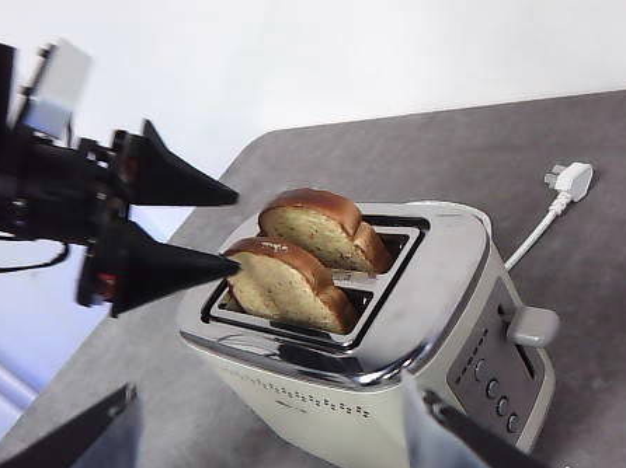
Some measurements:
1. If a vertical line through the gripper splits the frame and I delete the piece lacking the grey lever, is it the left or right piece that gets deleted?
left
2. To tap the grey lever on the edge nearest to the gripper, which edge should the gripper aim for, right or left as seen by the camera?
left
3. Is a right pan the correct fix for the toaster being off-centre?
yes
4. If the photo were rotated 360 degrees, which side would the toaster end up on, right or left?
right
